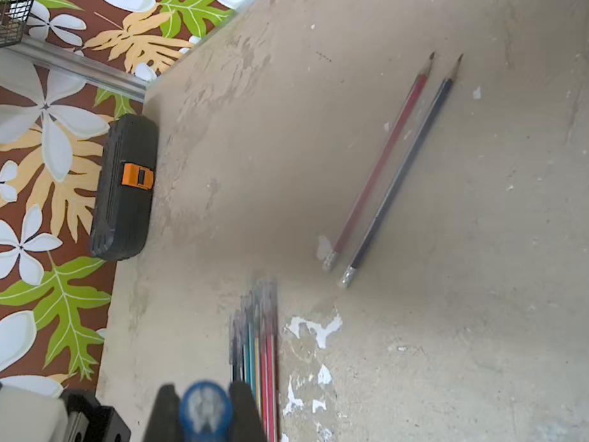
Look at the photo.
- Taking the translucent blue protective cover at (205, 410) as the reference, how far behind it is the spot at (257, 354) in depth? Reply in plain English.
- The spot at (257, 354) is 14.1 inches farther back.
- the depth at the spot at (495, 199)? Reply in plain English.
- The depth is 12.0 inches.
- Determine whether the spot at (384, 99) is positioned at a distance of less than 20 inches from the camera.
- Yes.
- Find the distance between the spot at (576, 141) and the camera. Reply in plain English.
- It's roughly 10.9 inches from the lens.
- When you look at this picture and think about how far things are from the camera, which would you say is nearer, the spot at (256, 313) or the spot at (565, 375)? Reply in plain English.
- The spot at (565, 375) is closest.
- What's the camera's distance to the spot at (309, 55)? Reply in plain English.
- It's 18.3 inches away.
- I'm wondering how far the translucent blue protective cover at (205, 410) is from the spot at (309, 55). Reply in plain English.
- About 17.1 inches, straight-line.
